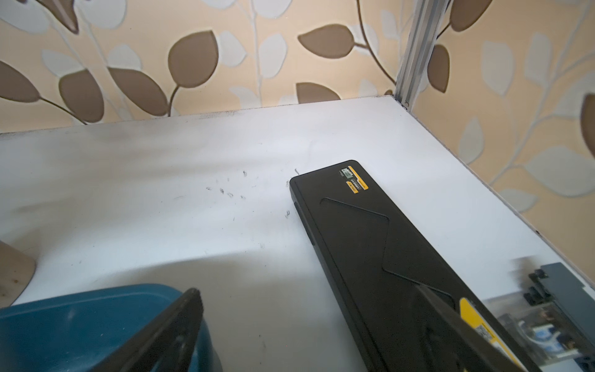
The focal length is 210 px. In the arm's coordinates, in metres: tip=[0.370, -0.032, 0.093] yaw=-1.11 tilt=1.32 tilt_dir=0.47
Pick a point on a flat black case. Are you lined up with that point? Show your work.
Flat black case: pixel (370, 241)
Where the gripper would land if it went straight down: (307, 353)
Error right in the image ~ 0.059 m
Error up in the image ~ 0.072 m
Image right, in the arm's axes = (cos(yaw), sin(yaw)) = (cos(-1.11), sin(-1.11)) = (0.445, -0.896)
Image up, in the arm's axes = (-sin(yaw), cos(yaw)) = (0.896, 0.445)
Move = error right * image right + error up * image up = 0.059 * (0.445, -0.896) + 0.072 * (0.896, 0.445) = (0.091, -0.021) m
Goal = tip + move = (0.370, -0.032) + (0.091, -0.021) = (0.461, -0.053) m
Length of the move = sqrt(0.091**2 + (-0.021)**2) = 0.093 m
Lined up (within 0.02 m)? 0.093 >= 0.02, so no
